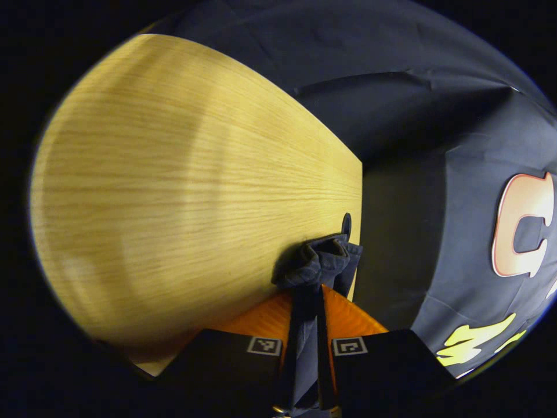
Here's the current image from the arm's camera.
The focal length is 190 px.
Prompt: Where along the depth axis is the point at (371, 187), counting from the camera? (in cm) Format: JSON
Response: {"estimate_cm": 42.1}

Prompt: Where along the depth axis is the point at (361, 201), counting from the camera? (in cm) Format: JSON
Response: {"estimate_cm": 42.6}

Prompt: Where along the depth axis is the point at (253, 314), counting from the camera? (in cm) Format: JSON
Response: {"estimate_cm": 9.6}

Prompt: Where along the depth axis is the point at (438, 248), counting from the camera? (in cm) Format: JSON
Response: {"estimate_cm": 29.2}

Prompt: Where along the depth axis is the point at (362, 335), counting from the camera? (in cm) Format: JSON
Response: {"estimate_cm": 6.4}

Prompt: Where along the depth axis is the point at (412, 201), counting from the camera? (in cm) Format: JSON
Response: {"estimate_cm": 34.2}

